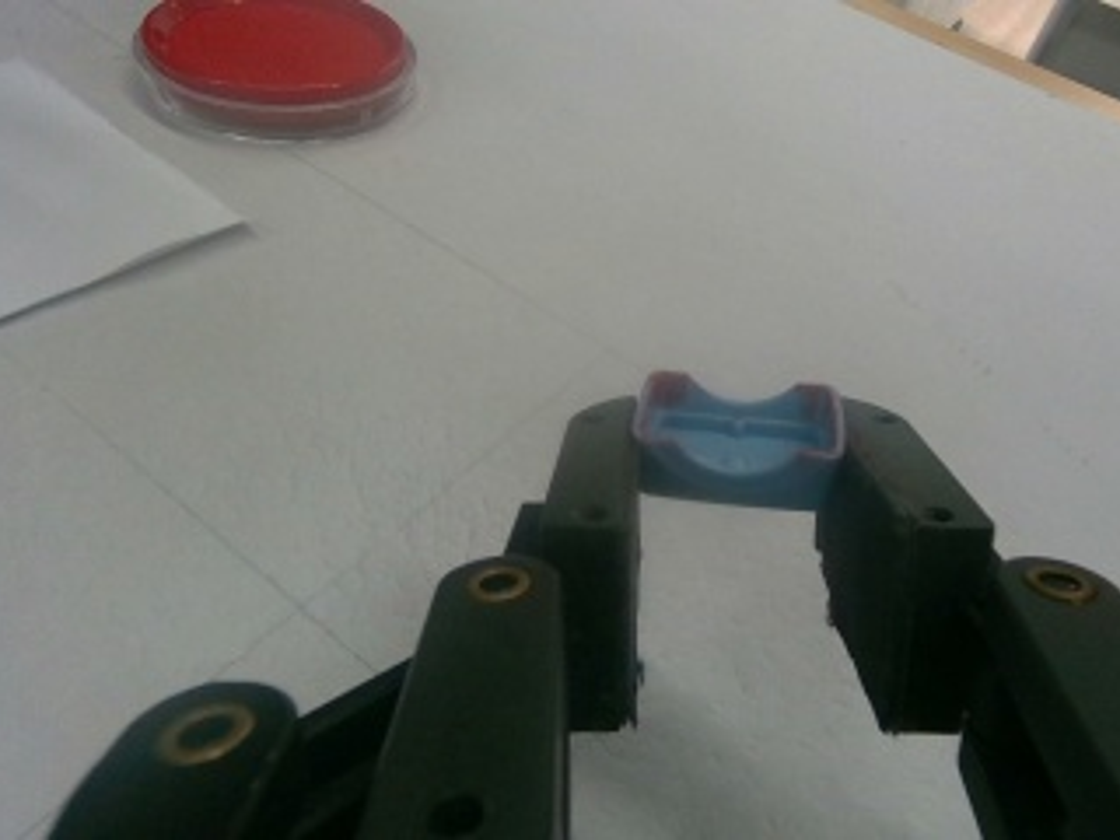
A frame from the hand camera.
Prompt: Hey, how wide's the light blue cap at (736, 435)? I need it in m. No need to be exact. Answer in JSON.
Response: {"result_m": 0.01}

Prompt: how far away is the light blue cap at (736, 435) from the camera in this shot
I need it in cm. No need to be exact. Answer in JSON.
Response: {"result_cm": 8}

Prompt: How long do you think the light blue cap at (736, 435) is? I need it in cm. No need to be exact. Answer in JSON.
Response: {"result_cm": 2}

